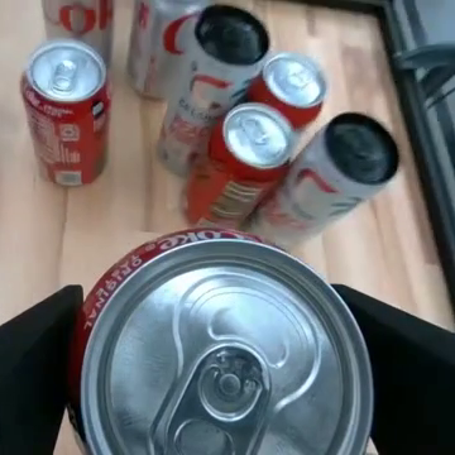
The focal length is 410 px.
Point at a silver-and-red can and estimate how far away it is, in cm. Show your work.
Location: (344, 168)
Opposite edges: (296, 158), (348, 210)
Size in the image = √((348 − 296)² + (210 − 158)²) = 74 px
Physical size ≈ 5.0 cm
Distance from the camera = focal length × physical size ÷ size in the image = 410 × 5.0 ÷ 74 = 27.7 cm
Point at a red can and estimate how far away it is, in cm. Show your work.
Location: (243, 168)
Opposite edges: (208, 153), (272, 188)
Size in the image = √((272 − 208)² + (188 − 153)²) = 73 px
Physical size ≈ 5.4 cm
Distance from the camera = focal length × physical size ÷ size in the image = 410 × 5.4 ÷ 73 = 30.3 cm
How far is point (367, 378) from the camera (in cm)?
7.6
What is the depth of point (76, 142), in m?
0.31
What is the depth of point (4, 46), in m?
0.43
